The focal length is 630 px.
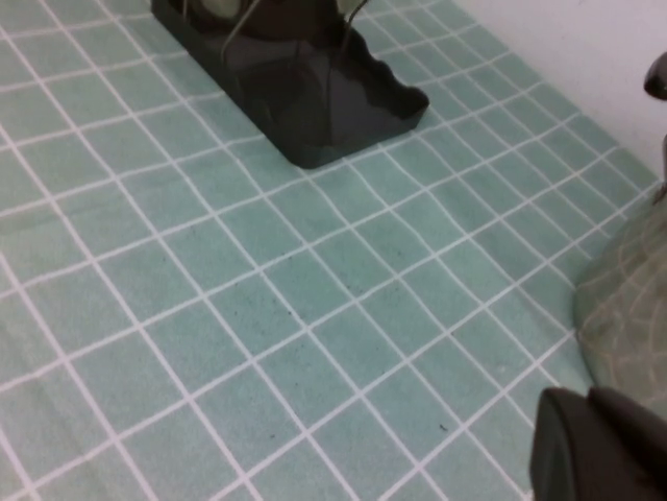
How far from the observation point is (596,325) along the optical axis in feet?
1.38

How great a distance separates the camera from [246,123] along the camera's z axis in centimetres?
47.2

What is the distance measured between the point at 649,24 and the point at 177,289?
1.622 feet

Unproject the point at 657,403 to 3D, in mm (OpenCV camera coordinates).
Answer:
(194, 83, 380)

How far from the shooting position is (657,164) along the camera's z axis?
0.62 meters

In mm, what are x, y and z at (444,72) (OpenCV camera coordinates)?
(109, -185, 613)

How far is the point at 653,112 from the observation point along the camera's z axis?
0.60 m

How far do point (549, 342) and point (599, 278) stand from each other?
0.179ft

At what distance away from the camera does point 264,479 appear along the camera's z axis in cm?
31.2

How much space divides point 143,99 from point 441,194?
232 millimetres

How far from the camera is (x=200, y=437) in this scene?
0.32m

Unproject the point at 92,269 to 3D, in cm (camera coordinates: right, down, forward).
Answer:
(-13.3, 0.3, 35.4)

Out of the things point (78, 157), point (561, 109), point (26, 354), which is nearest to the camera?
point (26, 354)

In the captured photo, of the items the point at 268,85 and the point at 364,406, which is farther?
the point at 268,85

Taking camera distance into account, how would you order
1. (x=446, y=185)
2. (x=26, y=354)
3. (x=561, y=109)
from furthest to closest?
(x=561, y=109) → (x=446, y=185) → (x=26, y=354)

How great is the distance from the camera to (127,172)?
0.41 m

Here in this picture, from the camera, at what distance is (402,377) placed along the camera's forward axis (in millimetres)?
375

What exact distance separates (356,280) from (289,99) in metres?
0.19

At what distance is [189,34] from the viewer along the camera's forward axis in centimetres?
49.4

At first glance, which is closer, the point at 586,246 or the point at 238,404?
the point at 238,404

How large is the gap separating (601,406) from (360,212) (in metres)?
0.35

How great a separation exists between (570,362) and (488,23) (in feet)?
1.40

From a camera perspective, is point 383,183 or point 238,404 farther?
point 383,183
